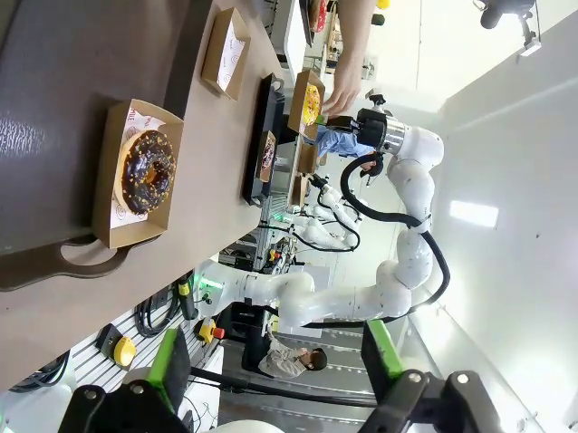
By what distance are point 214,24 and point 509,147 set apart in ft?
9.451

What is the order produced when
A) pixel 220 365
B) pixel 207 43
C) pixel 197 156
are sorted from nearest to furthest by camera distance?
1. pixel 207 43
2. pixel 197 156
3. pixel 220 365

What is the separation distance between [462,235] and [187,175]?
338.1 centimetres

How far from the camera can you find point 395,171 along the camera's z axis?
784mm

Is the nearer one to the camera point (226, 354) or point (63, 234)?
point (63, 234)

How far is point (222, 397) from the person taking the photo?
3.660 meters

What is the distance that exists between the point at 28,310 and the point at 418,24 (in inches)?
183.88

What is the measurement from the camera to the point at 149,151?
0.326 meters

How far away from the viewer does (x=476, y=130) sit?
10.266 ft

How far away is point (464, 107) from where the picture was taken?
346.7 cm

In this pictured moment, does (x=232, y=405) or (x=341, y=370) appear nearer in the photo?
(x=232, y=405)

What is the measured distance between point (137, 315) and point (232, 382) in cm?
28.4

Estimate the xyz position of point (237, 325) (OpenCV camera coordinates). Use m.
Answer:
(-0.544, 1.164, 3.346)

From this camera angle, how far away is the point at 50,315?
0.772 ft

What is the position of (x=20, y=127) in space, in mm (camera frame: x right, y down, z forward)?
(-199, -68, 179)

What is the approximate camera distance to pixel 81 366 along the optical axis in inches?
17.98

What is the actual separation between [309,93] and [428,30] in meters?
4.011

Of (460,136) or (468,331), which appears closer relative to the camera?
(468,331)

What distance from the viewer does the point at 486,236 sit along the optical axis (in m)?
2.695

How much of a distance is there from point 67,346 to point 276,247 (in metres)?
2.560

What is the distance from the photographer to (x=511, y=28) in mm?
2391

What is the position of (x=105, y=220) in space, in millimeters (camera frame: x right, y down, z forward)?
(-173, 3, 277)

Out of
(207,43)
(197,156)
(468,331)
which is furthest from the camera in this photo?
(468,331)
